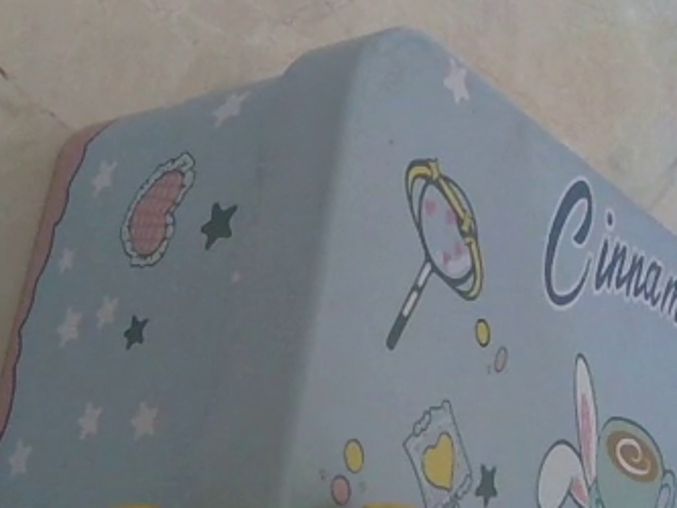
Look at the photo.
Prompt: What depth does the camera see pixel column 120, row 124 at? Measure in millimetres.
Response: 134 mm.

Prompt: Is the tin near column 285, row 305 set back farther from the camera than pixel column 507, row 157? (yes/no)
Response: No.

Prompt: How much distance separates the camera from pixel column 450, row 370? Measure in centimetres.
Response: 10.7 cm.

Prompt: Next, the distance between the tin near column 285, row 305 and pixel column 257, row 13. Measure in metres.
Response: 0.115 m.

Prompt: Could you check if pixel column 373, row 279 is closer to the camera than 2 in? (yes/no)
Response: No.

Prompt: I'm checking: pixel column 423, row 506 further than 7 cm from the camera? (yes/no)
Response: Yes.

